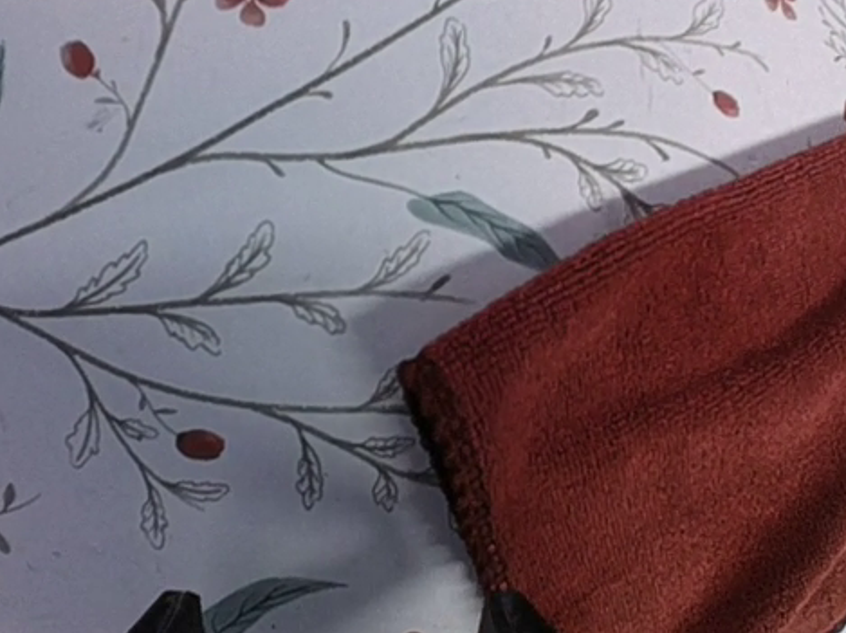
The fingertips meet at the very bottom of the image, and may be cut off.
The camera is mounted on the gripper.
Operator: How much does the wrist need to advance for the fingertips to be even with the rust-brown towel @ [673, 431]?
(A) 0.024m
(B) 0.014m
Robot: (A) 0.024m
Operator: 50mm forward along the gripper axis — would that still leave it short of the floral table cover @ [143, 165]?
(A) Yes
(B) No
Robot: (B) No
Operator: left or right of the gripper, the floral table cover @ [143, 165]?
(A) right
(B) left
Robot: (B) left
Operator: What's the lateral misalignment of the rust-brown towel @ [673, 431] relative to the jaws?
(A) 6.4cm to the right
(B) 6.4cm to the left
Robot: (A) 6.4cm to the right
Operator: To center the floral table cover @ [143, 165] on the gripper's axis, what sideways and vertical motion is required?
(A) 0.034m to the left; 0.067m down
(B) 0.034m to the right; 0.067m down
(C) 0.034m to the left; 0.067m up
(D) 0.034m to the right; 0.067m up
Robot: (C) 0.034m to the left; 0.067m up
